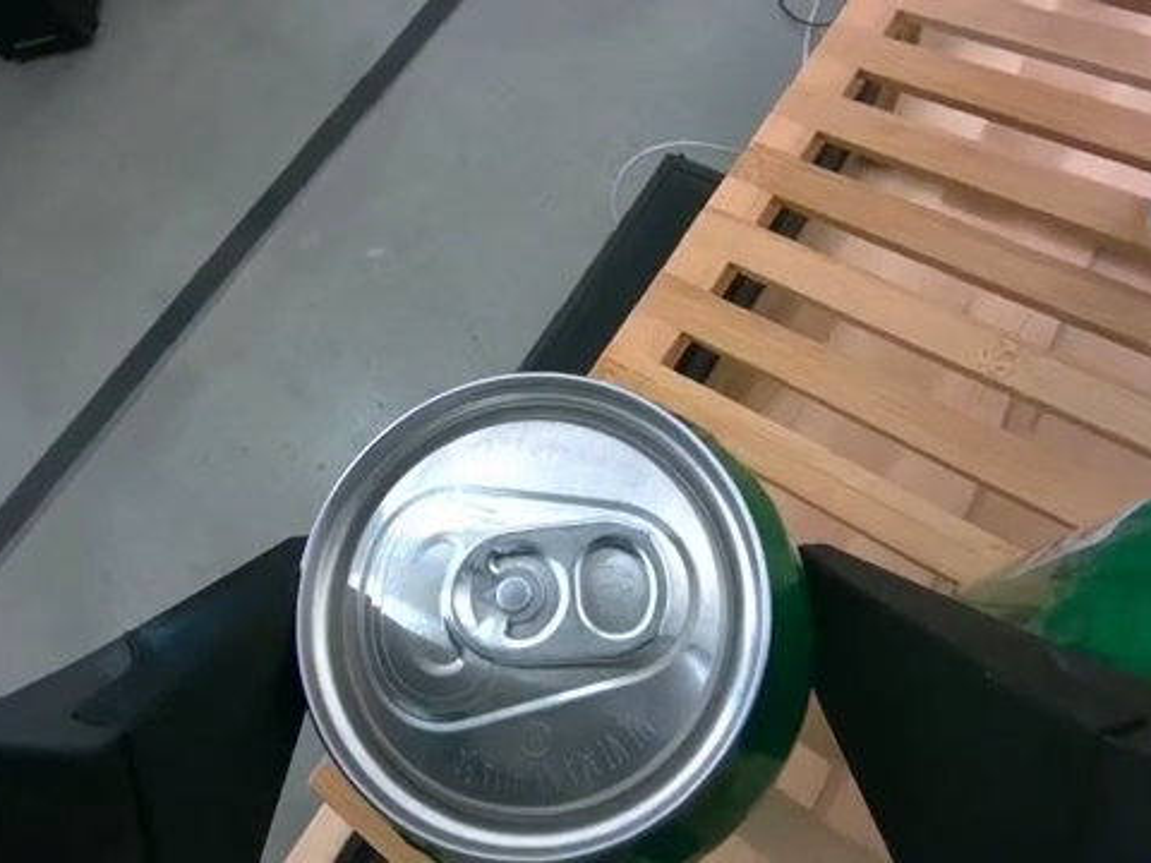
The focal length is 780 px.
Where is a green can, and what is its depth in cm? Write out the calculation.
Location: (540, 629)
Edges: (296, 618), (809, 618)
Apparent size = 809 - 296 = 513 px
Real size ≈ 5.9 cm
Depth = focal length × real size / apparent size = 780 × 5.9 / 513 = 9.0 cm
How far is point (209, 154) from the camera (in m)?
1.671
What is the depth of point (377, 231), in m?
1.506
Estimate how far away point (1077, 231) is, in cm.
21.3
